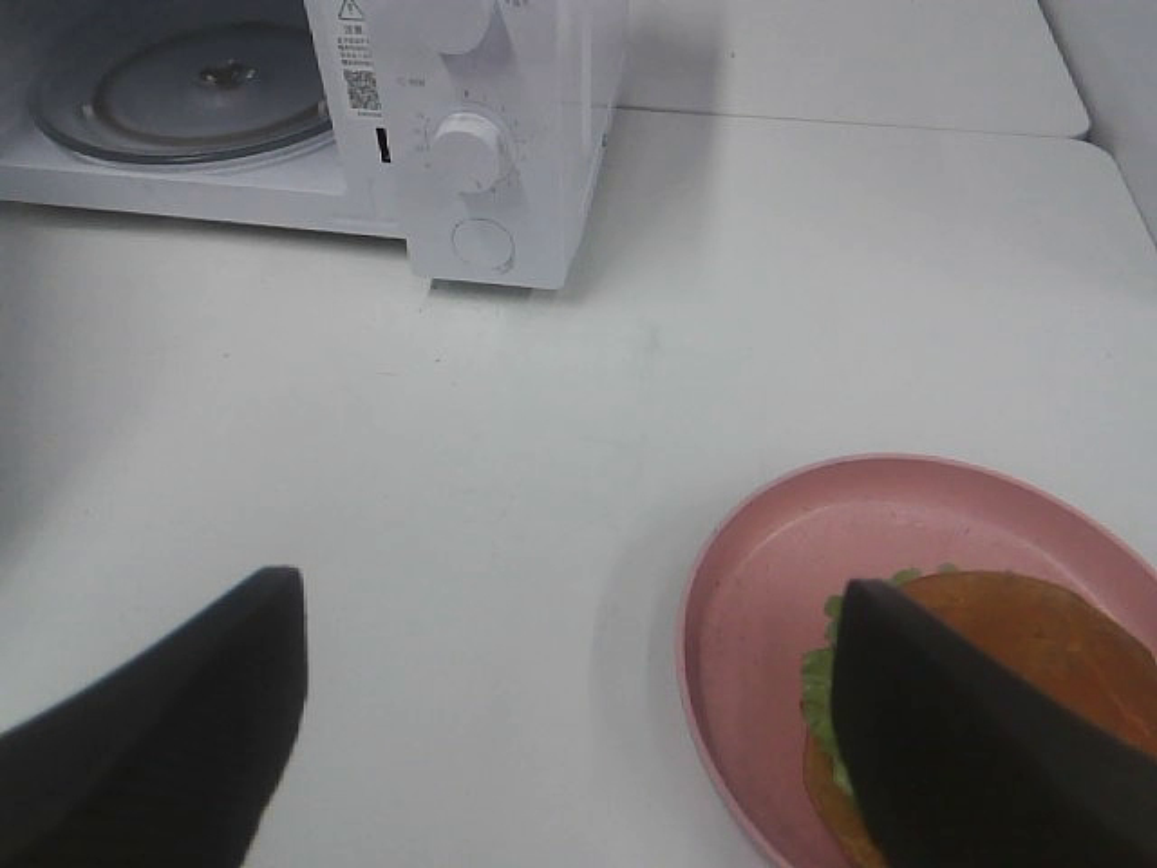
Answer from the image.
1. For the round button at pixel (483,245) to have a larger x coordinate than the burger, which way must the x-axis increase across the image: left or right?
left
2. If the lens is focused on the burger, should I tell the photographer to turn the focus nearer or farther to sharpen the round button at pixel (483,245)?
farther
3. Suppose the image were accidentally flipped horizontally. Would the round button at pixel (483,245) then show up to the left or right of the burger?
right
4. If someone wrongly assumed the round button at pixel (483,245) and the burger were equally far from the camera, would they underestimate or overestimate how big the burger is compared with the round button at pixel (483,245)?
overestimate
